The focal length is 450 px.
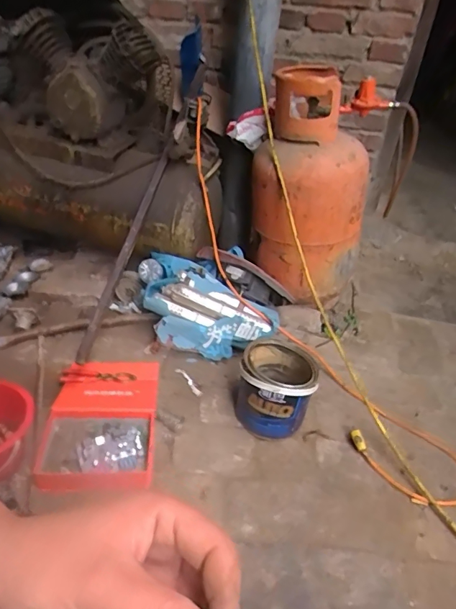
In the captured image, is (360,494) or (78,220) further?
(78,220)

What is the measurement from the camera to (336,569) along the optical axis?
0.750 metres

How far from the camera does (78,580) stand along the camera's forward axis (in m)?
0.194

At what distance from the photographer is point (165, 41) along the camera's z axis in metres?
1.347

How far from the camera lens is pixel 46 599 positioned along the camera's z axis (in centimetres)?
19.4

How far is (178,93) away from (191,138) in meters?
0.273

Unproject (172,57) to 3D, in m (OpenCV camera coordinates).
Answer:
(-0.166, -0.746, 1.357)

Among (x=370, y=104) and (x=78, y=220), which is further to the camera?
(x=78, y=220)

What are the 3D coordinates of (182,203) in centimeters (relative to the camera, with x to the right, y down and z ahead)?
(-12.2, -27.1, 120.4)

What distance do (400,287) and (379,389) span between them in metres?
0.467

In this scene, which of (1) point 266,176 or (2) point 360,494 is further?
(1) point 266,176

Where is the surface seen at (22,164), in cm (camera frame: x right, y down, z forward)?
(-57.4, -39.1, 125.6)

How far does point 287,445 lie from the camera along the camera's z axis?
93.9 centimetres

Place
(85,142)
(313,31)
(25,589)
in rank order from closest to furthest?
(25,589)
(85,142)
(313,31)

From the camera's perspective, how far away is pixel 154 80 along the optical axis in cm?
134.0

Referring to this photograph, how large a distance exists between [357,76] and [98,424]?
1.233 m

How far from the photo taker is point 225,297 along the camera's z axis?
3.840 ft

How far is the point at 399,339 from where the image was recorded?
1.228 meters

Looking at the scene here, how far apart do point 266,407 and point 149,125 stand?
3.177 feet

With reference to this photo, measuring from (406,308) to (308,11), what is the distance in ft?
3.058

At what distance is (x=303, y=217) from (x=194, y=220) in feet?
0.949

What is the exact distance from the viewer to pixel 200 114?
125.1 cm

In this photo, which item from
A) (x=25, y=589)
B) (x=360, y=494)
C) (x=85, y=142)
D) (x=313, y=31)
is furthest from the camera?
(x=313, y=31)
